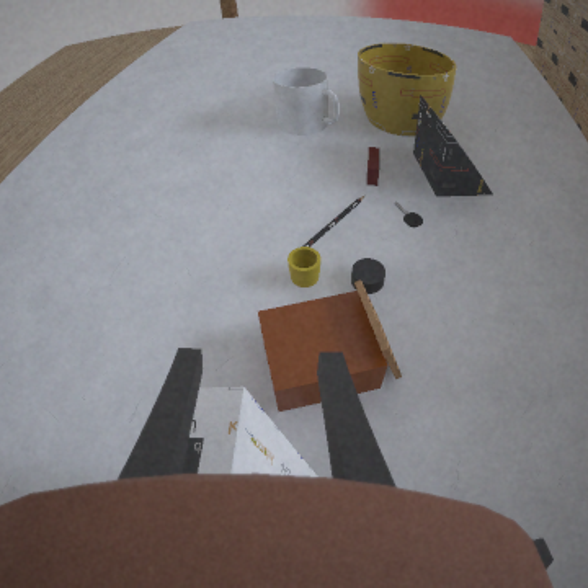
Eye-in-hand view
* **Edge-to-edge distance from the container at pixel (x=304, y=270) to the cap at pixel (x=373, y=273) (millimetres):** 36
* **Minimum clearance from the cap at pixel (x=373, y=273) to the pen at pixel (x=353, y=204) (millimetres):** 67
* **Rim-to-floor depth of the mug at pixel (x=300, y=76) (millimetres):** 87
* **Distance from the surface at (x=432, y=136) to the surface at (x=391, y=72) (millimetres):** 132
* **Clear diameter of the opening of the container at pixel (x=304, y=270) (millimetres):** 29
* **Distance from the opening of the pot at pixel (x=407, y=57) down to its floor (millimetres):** 123
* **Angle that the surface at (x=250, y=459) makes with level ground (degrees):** 78
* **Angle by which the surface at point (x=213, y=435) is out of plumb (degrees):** 78
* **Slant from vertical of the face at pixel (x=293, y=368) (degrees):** 90
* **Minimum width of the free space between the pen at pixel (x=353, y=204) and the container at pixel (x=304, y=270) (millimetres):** 15
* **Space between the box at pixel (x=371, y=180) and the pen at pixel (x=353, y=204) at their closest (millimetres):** 29
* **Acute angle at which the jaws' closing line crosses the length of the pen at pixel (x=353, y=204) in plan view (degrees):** 47
